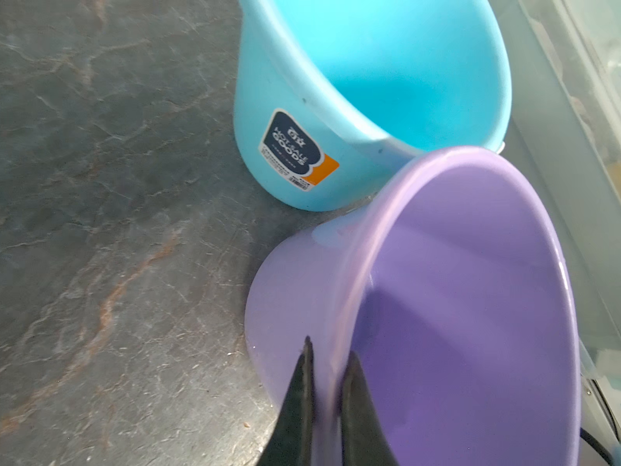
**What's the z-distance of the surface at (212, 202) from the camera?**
About 10.6 inches from the camera.

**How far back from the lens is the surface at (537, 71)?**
9.0 inches from the camera.

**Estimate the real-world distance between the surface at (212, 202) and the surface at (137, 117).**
Close to 4.0 inches.

